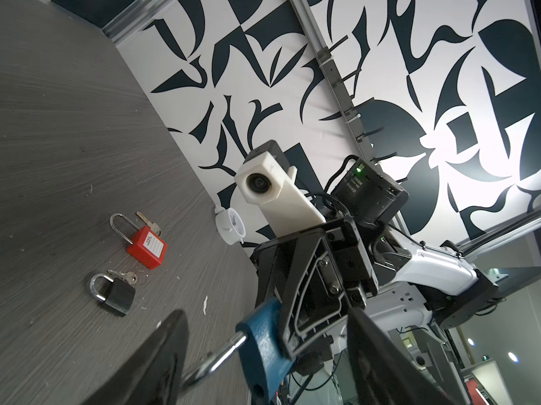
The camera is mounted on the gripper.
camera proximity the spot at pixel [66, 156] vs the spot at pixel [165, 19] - The spot at pixel [66, 156]
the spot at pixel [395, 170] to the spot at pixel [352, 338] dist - 70.1 cm
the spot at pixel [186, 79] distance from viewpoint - 61.3 cm
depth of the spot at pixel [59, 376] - 18.7 cm
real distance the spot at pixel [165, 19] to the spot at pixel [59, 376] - 70.8 cm
